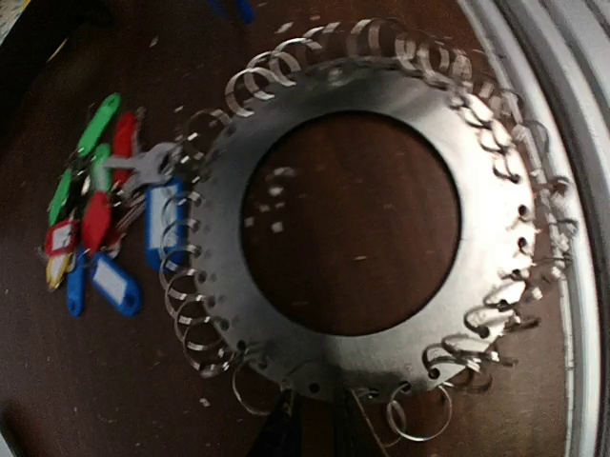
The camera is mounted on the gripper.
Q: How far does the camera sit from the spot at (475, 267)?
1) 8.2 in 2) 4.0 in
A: 2
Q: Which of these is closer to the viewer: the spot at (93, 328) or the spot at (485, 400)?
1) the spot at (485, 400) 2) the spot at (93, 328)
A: 1
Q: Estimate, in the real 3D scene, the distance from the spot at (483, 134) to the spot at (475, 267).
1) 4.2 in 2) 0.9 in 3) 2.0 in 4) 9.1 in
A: 3
